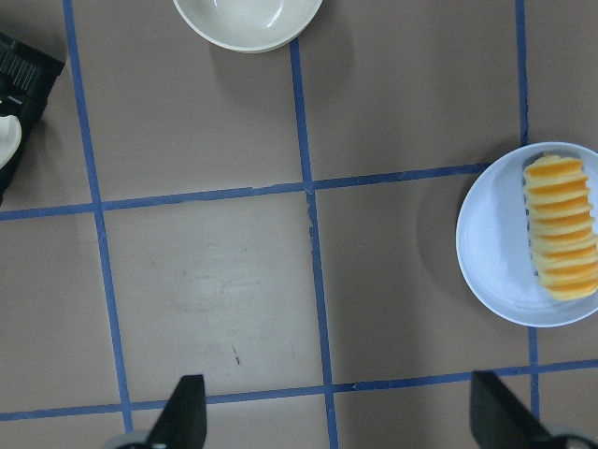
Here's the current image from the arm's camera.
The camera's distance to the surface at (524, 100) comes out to 0.474 meters.
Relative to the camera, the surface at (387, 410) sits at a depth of 0.513 meters.
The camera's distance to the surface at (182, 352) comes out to 0.506 meters.
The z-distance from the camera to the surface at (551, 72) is 0.470 meters.
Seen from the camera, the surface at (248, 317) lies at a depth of 0.502 meters.
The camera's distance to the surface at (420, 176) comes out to 0.483 meters.
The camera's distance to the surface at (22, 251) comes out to 0.494 meters.
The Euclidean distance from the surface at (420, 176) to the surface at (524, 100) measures 0.139 meters.
